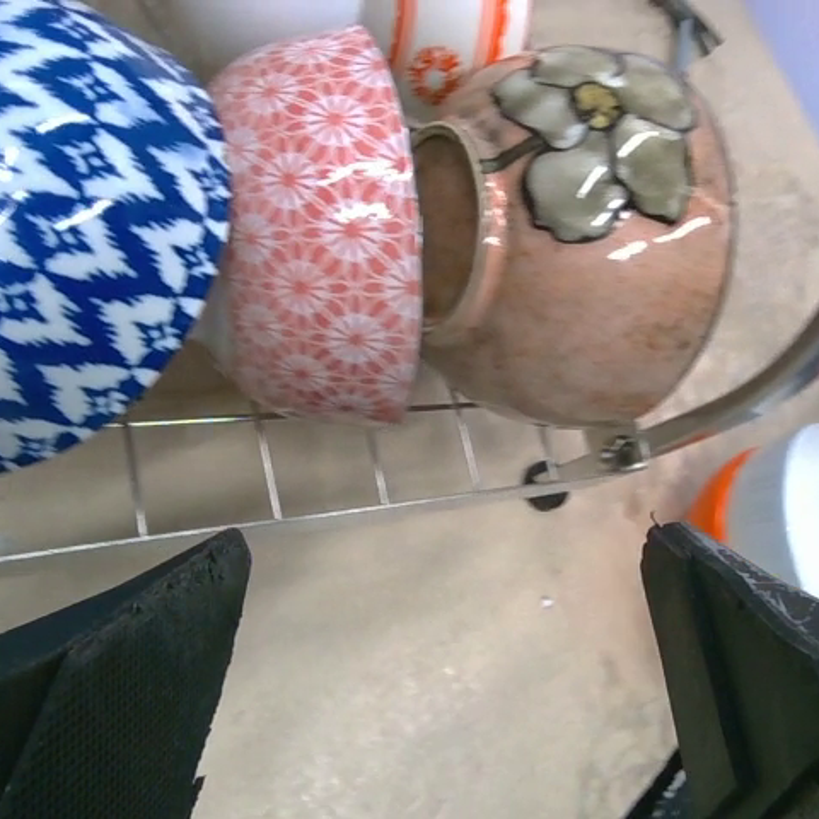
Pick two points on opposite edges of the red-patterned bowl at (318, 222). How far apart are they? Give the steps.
Actual size: about 4.2 cm
Edge pixels: (233, 223), (419, 224)
Size in pixels = sqrt((419 - 233)^2 + (224 - 223)^2) = 186 px
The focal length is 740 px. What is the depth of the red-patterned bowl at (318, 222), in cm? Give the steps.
Distance from the camera = focal length * actual size / size in pixels = 740 * 4.2 / 186 = 16.7 cm
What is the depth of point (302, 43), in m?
0.179
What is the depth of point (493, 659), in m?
0.306
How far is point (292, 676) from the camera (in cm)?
25.7
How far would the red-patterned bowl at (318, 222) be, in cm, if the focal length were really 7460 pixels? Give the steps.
Distance from the camera = focal length * actual size / size in pixels = 7460 * 4.2 / 186 = 168.5 cm
